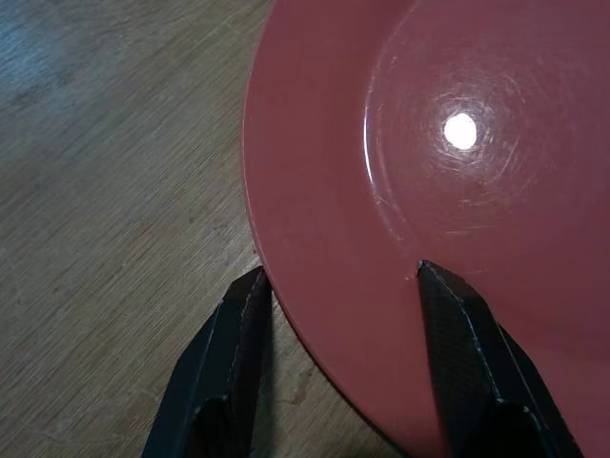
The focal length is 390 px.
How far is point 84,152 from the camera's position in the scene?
11.2 centimetres

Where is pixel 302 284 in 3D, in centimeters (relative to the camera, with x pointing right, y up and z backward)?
(-0.2, -1.3, -9.5)

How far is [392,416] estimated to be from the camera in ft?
0.281

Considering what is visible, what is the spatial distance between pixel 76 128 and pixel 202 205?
4.5 cm

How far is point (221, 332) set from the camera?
7.7cm

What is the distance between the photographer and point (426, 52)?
12.0 centimetres

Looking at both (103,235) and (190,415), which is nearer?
(190,415)

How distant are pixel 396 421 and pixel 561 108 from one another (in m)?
0.098

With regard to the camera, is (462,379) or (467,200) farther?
(467,200)

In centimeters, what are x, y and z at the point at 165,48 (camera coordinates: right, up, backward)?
(-4.4, 5.6, -11.9)

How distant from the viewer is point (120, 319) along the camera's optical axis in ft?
0.329

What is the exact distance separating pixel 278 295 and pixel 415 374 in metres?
0.037

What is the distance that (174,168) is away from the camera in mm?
111

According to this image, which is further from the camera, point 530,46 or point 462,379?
point 530,46

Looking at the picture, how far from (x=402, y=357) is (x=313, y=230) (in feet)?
0.123

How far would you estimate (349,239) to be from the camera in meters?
0.103

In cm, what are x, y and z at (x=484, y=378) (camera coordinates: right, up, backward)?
(3.1, -2.6, -7.0)

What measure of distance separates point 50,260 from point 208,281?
43 millimetres

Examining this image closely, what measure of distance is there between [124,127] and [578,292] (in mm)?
134

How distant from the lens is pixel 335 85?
4.48 inches

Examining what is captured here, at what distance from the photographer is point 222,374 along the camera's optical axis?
71mm
